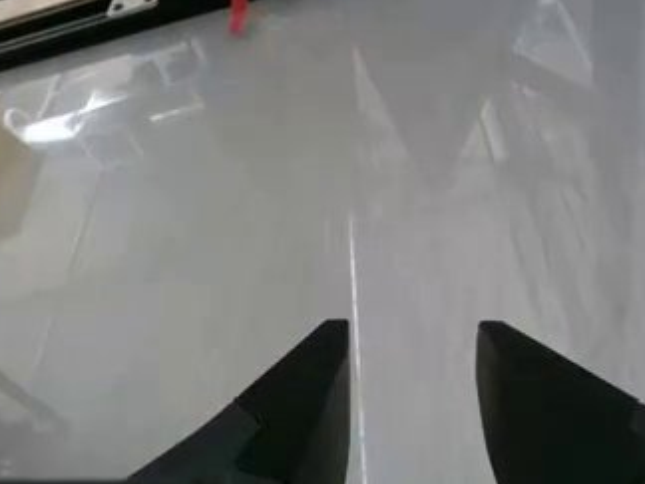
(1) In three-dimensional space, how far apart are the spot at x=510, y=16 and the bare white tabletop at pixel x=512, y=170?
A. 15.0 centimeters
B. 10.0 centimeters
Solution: A.
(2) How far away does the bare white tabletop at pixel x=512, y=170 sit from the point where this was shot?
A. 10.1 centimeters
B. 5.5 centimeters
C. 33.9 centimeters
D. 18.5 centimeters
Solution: C.
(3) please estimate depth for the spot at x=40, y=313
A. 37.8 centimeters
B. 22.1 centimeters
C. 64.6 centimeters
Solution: A.
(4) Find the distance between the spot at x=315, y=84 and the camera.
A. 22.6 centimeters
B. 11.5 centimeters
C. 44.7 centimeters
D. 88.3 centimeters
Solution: C.
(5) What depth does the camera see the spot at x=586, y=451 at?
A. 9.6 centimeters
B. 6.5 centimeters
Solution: B.
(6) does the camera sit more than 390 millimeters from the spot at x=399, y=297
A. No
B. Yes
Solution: A.
